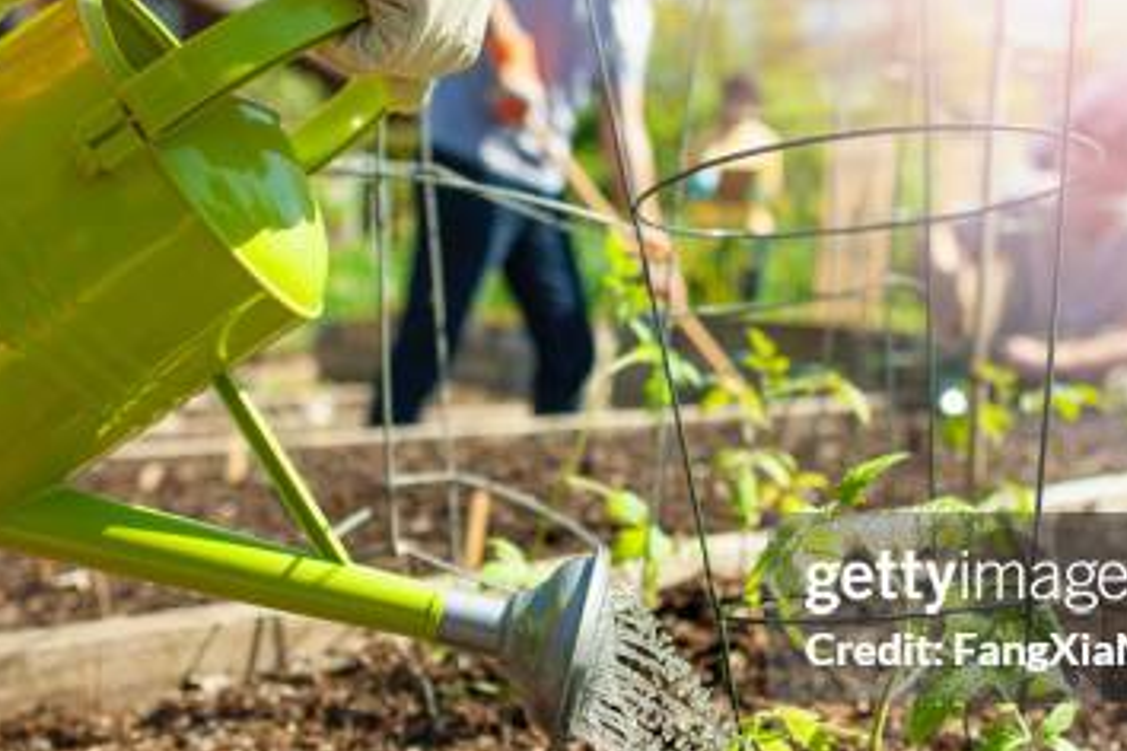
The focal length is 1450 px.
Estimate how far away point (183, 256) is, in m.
0.60
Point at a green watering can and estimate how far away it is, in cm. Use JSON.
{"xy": [62, 316], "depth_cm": 60.2}
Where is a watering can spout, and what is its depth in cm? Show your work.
Position in the image: (342, 590)
Opposite edges: (4, 513), (609, 653)
Size in the image = √((609 − 4)² + (653 − 513)²) = 621 px
Physical size ≈ 27.5 cm
Distance from the camera = focal length × physical size ÷ size in the image = 1450 × 27.5 ÷ 621 = 64.2 cm
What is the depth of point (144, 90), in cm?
57.9
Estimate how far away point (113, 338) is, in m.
0.61
